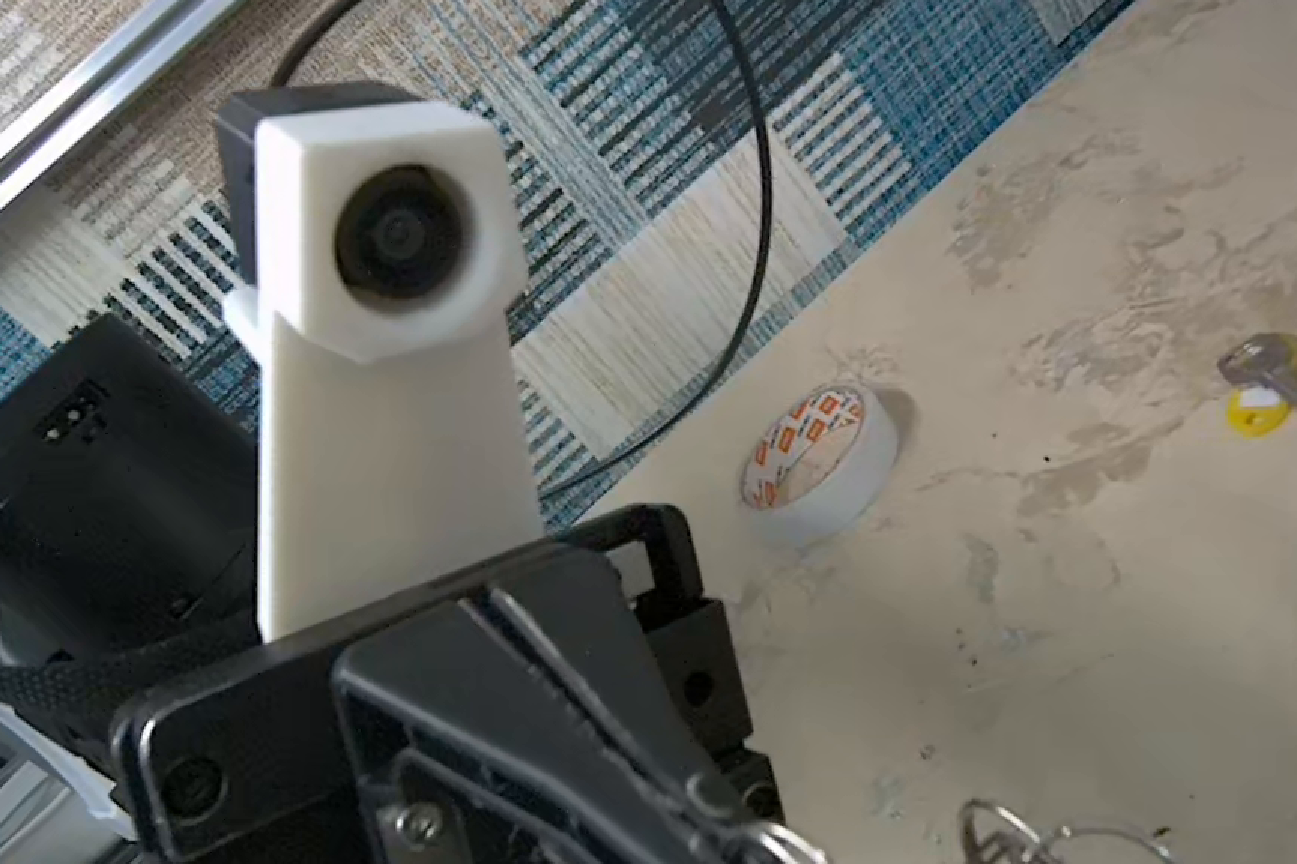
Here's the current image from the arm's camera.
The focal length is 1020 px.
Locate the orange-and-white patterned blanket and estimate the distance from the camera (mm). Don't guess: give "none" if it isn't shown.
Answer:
none
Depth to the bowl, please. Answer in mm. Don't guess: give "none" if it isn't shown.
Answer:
none
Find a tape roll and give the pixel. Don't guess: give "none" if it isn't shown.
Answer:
x=815, y=450
